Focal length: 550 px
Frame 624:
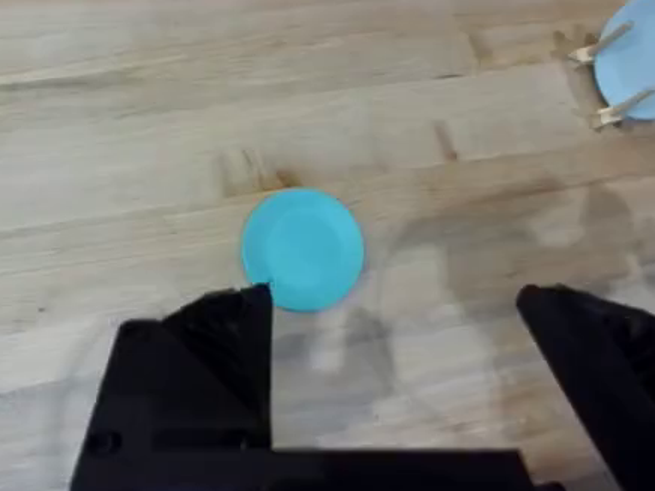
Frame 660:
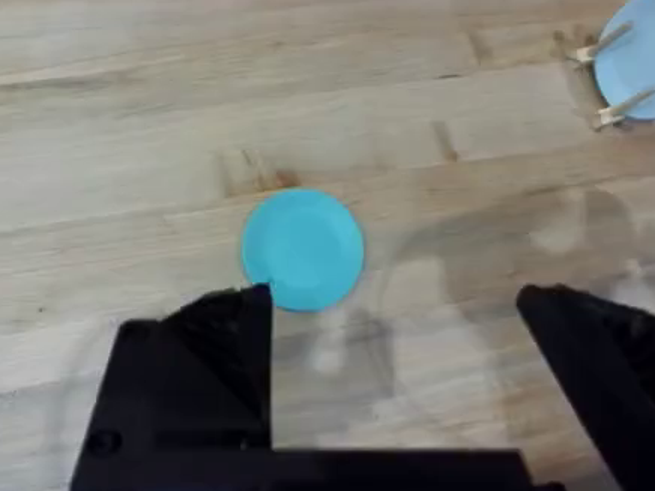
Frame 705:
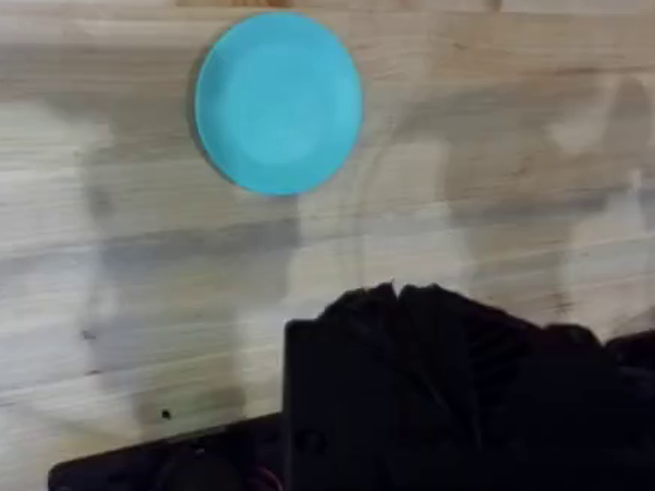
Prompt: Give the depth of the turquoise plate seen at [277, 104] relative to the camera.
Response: 35.7 centimetres

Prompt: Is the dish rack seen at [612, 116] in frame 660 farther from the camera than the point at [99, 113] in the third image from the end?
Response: Yes

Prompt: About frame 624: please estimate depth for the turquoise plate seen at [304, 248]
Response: 51.3 centimetres

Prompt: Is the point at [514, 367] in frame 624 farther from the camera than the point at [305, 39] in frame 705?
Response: Yes

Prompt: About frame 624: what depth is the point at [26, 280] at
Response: 45.9 centimetres

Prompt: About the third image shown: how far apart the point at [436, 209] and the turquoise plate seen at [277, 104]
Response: 15.4 centimetres

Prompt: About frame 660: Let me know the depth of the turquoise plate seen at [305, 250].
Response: 51.3 centimetres

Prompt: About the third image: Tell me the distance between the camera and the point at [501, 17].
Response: 42.0 centimetres

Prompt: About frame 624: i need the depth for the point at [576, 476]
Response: 54.0 centimetres

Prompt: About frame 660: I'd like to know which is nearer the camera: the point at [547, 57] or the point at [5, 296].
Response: The point at [5, 296]

